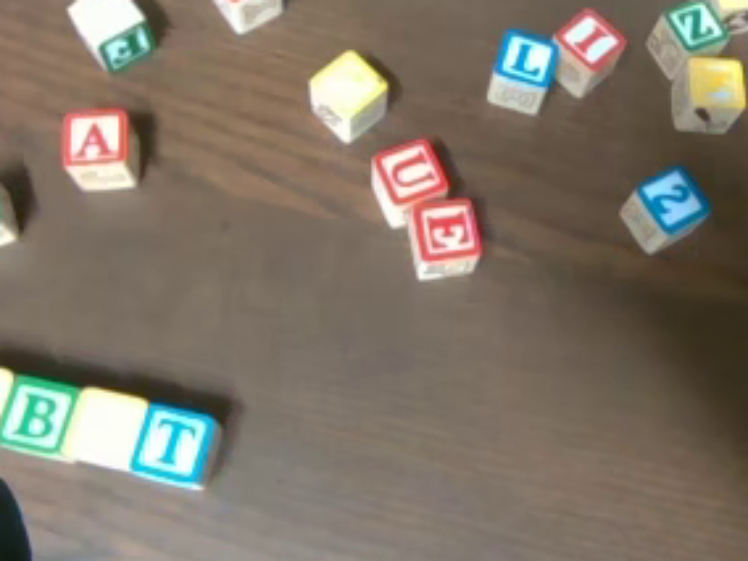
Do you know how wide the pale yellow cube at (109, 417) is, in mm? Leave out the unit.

30

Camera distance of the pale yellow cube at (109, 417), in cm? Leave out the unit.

37.3

